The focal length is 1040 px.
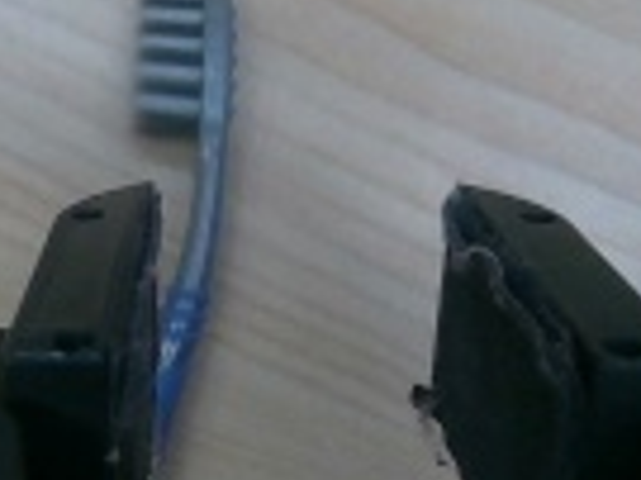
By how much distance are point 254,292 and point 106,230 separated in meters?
0.083

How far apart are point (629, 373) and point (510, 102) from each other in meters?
0.128

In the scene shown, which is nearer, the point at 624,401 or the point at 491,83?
the point at 624,401

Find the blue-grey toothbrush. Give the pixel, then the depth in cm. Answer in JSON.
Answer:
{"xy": [216, 102], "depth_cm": 17.5}

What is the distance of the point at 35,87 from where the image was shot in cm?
18.1

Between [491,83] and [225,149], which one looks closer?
[225,149]

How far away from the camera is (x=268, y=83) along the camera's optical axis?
0.190m

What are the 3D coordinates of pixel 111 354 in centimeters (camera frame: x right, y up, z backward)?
(-1.6, -0.9, -7.7)

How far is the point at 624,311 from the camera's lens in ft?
0.278

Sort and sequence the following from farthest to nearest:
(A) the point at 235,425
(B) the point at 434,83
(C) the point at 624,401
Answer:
(B) the point at 434,83 > (A) the point at 235,425 > (C) the point at 624,401

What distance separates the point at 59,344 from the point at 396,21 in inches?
5.32

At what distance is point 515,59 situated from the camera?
0.202 metres

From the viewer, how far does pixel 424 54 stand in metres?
0.198

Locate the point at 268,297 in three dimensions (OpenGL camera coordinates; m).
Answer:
(-0.010, -0.010, -0.181)

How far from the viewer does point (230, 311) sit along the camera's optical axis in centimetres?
17.9

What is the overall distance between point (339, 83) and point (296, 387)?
0.186ft

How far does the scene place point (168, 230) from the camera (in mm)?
180

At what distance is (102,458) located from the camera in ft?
0.254
